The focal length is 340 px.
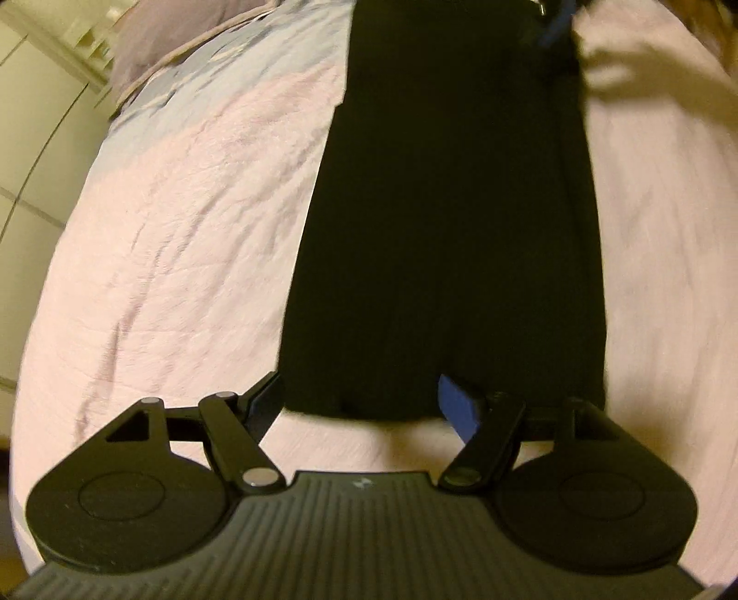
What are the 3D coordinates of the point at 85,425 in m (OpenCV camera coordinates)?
(-0.413, 0.183, 0.354)

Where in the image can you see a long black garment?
[442,240]

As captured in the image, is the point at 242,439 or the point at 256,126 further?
the point at 256,126

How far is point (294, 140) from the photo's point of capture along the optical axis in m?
0.342

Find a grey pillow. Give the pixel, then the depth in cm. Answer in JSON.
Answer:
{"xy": [175, 41], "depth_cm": 63.2}

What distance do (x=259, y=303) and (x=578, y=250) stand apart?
0.250 metres

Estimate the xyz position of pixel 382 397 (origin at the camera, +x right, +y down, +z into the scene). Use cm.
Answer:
(1.0, 5.8, 20.0)

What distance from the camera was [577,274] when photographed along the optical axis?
0.178 m

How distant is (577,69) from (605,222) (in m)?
0.169

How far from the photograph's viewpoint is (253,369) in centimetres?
27.0

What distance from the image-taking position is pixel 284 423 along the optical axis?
231mm

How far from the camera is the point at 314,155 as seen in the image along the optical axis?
1.049ft

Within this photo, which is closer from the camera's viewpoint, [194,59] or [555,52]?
[555,52]

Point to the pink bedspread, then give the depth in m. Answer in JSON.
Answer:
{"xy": [193, 240], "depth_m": 0.366}

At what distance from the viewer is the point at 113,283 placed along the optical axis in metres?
0.428

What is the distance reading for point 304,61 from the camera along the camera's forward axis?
0.397m

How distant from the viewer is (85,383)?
15.05 inches

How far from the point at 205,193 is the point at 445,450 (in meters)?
0.388

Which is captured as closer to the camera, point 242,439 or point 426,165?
point 242,439

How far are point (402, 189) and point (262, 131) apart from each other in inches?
9.39
